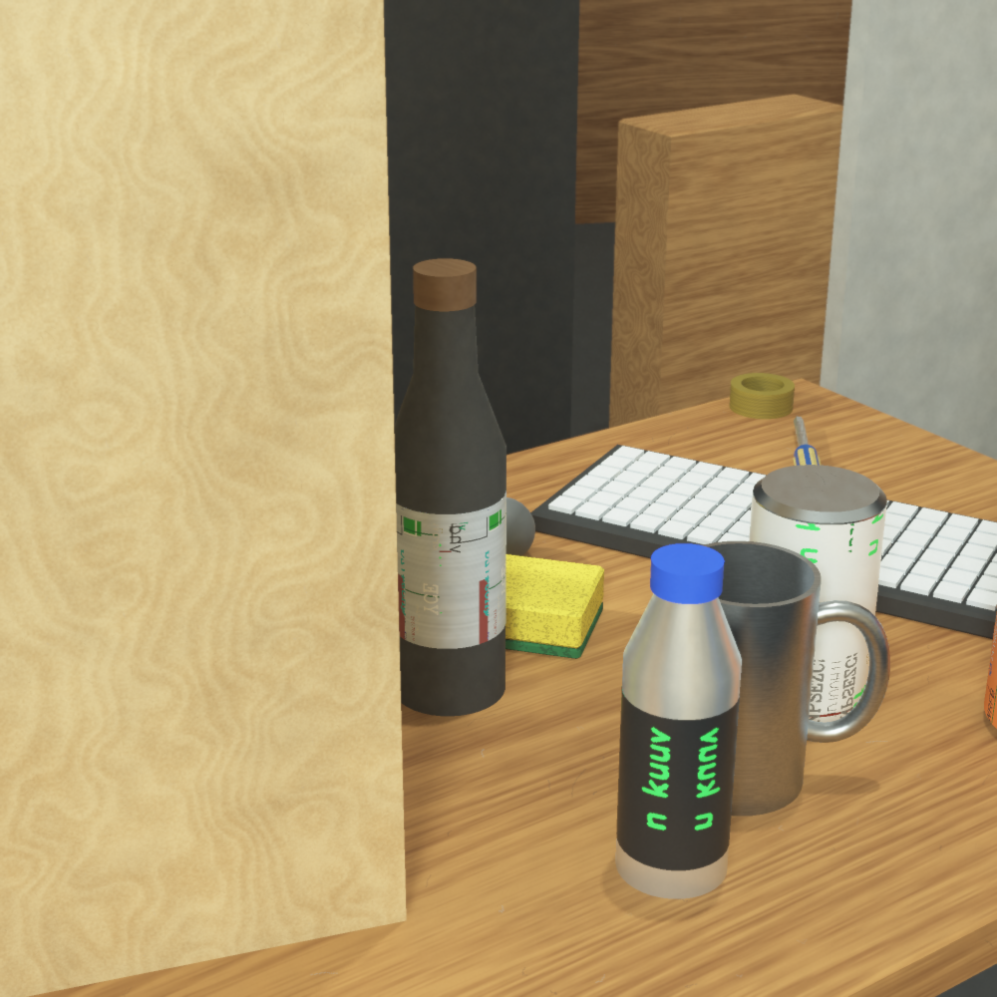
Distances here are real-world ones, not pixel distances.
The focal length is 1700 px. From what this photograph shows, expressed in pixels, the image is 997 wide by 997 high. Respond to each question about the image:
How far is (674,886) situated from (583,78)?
3.371m

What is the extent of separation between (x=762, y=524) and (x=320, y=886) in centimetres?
28.4

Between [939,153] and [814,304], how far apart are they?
0.926 ft

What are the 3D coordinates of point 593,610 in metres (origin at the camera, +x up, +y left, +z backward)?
(-0.063, -0.054, -0.955)

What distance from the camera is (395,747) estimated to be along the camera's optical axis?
691 millimetres

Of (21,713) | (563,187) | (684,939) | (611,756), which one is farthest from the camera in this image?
(563,187)

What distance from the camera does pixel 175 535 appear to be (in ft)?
2.049

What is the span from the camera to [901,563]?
1003mm

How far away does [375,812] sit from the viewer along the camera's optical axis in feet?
2.299

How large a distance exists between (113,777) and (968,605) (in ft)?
1.696

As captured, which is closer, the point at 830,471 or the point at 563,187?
the point at 830,471

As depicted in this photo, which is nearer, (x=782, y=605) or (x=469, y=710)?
(x=782, y=605)

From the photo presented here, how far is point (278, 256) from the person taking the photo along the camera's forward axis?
0.595 meters

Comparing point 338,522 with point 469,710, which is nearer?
point 338,522

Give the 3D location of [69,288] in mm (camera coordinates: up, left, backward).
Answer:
(71, 146, -576)

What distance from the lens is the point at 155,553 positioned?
0.625 meters

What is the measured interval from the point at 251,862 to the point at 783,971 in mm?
222

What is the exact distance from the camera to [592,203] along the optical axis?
4038 mm

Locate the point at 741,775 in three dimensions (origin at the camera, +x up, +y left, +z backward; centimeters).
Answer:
(-12.8, -11.3, -78.9)

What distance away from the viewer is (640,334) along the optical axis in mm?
2333

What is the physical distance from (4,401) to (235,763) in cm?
17.6

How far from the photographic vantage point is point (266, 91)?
1.872 ft

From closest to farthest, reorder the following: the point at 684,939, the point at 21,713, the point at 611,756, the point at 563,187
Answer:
the point at 21,713 → the point at 684,939 → the point at 611,756 → the point at 563,187
